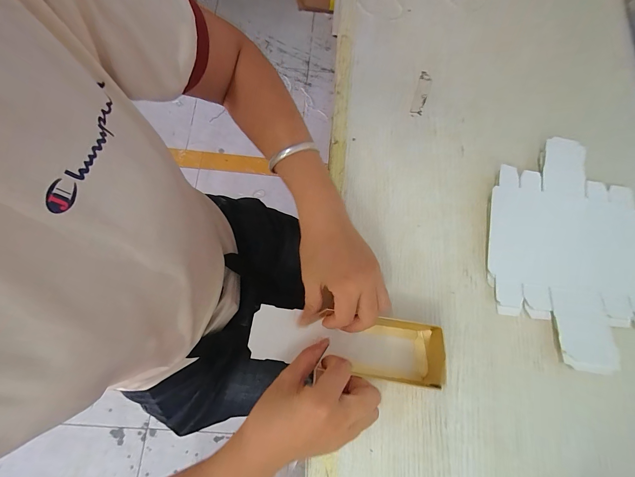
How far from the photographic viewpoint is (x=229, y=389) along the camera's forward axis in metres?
0.45

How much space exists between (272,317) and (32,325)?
17.7 cm

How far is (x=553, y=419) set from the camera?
27.9cm

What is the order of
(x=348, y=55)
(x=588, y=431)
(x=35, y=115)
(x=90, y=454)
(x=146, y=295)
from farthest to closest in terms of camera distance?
(x=90, y=454)
(x=348, y=55)
(x=588, y=431)
(x=146, y=295)
(x=35, y=115)

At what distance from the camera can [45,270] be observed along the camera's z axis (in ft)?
0.57

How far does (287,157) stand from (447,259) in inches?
8.19

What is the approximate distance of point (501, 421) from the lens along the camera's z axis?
278mm

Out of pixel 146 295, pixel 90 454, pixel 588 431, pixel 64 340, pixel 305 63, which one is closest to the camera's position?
pixel 64 340

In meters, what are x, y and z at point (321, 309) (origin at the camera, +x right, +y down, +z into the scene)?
(0.004, 0.068, 0.269)

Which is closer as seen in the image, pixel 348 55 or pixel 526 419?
pixel 526 419

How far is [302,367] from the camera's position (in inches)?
9.75

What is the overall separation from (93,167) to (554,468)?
1.531ft

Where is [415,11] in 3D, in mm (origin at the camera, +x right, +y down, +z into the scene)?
(142, -328, 405)

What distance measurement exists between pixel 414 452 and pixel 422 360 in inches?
3.29

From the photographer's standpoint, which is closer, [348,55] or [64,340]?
[64,340]

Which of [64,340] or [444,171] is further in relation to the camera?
[444,171]

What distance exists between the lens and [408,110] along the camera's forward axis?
364 millimetres

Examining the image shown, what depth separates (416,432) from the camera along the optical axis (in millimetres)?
271

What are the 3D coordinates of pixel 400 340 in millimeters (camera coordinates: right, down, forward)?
(85, 105, 288)

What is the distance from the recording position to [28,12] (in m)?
0.15

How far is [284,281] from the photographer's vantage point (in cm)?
48.2

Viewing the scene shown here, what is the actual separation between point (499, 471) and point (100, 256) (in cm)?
39.5

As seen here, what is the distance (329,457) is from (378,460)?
4.6 centimetres
